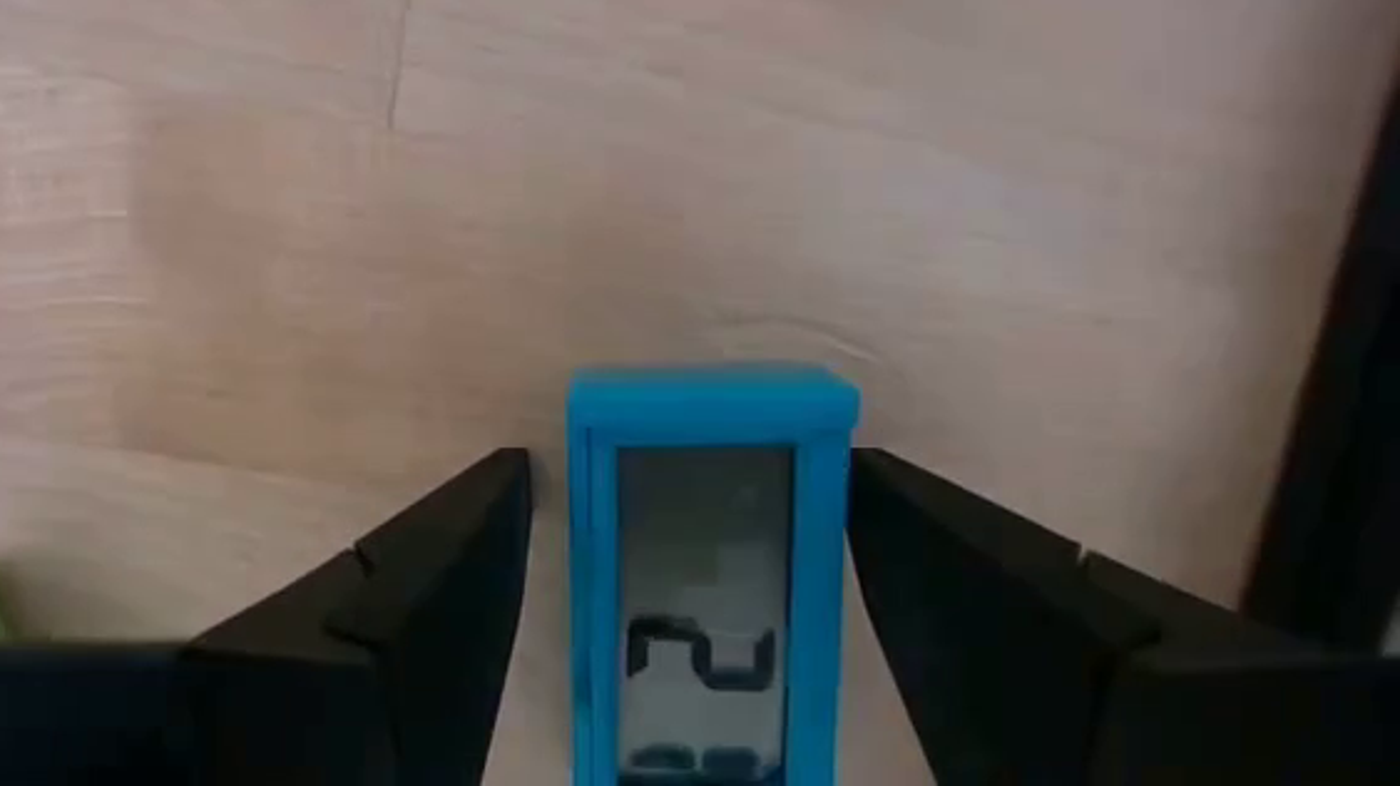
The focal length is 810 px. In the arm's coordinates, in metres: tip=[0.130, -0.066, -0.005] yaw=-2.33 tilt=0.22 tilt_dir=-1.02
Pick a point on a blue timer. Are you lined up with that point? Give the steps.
Blue timer: pixel (709, 575)
Where the gripper would land: (685, 480)
Offset right in the picture: about 0.002 m
Offset up in the picture: about -0.008 m
Picture right, in the arm's axes = (cos(yaw), sin(yaw)) = (cos(-2.33), sin(-2.33)) = (-0.688, -0.725)
Picture up, in the arm's axes = (-sin(yaw), cos(yaw)) = (0.725, -0.688)
Move = offset right * picture right + offset up * picture up = 0.002 * (-0.688, -0.725) + (-0.008) * (0.725, -0.688) = (-0.007, 0.004) m
Goal = tip + move = (0.130, -0.066) + (-0.007, 0.004) = (0.123, -0.062) m
Distance to move = sqrt((-0.007)^2 + 0.004^2) = 0.008 m
Lined up (within 0.02 m)? 0.008 < 0.02, so yes
